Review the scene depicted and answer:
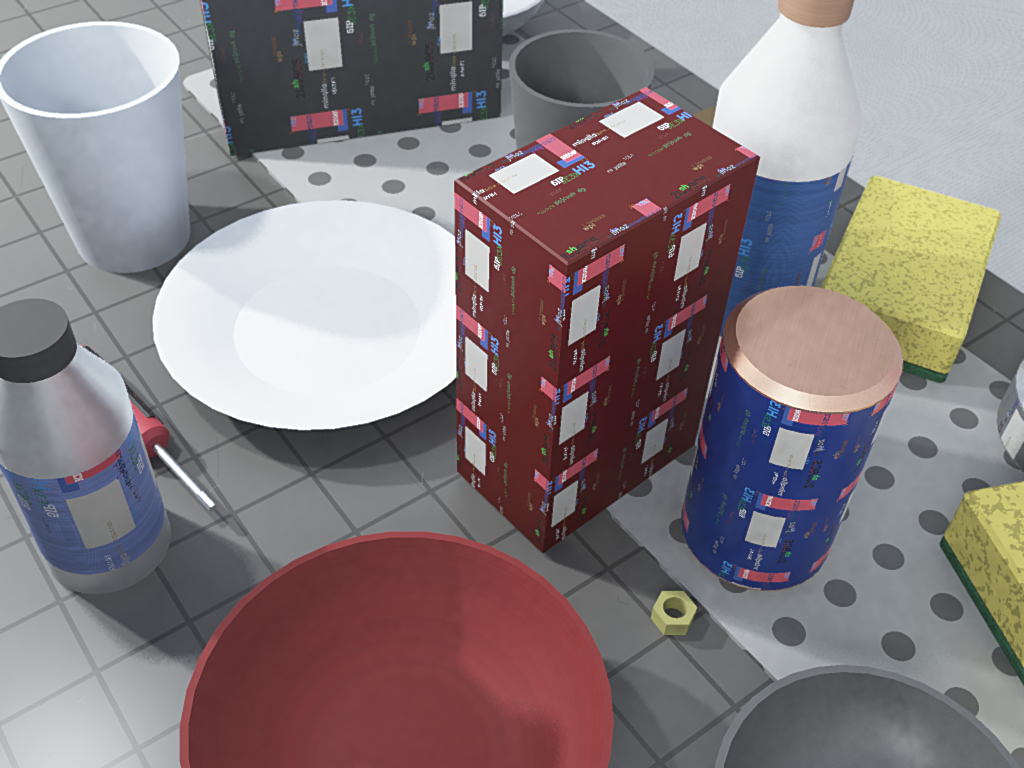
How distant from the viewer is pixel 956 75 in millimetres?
2508

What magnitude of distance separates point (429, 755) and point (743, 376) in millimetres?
185

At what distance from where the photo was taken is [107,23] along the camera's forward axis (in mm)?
586

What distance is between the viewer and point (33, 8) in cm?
80.4

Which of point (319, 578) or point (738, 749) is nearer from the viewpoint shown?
point (738, 749)

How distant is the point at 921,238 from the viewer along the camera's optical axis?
595 millimetres

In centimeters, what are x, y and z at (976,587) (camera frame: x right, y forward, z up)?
(19.7, 47.7, -8.6)

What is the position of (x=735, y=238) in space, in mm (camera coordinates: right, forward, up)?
(88, 441, 57)

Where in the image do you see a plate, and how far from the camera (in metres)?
[313, 315], 0.586 metres

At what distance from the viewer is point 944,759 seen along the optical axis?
416 millimetres

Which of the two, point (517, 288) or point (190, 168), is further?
point (190, 168)

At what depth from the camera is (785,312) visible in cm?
42.4

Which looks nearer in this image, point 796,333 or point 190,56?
point 796,333

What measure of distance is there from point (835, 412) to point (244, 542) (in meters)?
0.259

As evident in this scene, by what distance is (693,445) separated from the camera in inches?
21.11

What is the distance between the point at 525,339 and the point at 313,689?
0.529 ft

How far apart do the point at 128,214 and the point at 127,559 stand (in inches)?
7.91

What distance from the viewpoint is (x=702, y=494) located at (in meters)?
0.464
